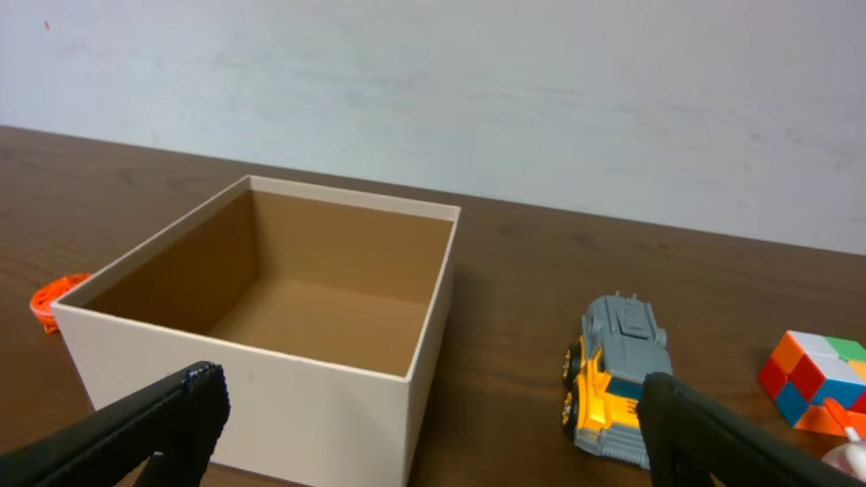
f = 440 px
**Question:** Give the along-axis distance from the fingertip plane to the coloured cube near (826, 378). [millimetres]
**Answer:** 153 mm forward.

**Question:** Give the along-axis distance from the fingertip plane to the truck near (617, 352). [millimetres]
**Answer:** 145 mm forward.

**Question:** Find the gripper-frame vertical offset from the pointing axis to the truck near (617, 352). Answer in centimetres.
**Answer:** For the arm to point straight at the truck near (617, 352), its up/down shift in the tool frame is 10.2 cm down.

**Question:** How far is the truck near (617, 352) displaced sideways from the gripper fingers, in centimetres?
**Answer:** That's 11.5 cm to the right.

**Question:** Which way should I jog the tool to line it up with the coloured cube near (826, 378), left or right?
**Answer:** Pretty sure it's right.

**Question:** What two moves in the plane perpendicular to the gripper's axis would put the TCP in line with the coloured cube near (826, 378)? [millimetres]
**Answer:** Move 260 mm to the right and 129 mm down.

